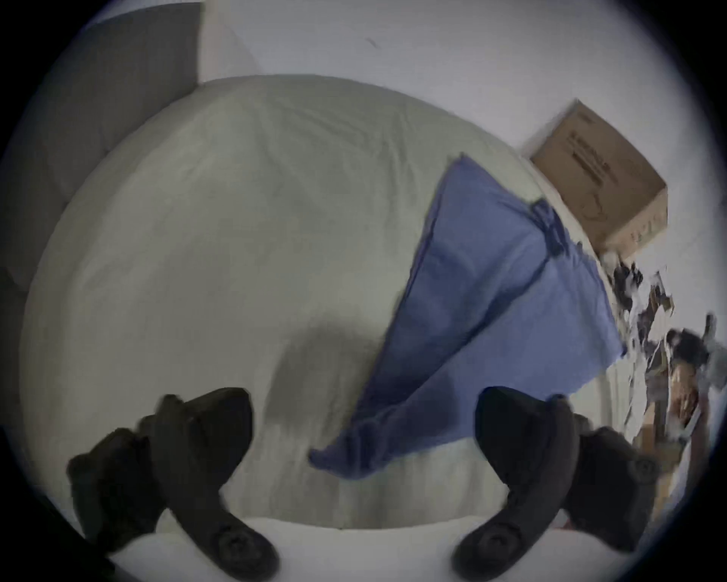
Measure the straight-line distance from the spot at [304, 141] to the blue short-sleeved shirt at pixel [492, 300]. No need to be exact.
29cm
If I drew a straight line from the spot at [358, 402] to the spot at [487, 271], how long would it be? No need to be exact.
18cm
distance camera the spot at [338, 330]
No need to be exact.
13cm
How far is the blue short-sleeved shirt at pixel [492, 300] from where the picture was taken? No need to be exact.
18cm
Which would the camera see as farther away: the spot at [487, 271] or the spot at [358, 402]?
the spot at [487, 271]
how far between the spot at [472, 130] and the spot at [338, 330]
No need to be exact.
80cm
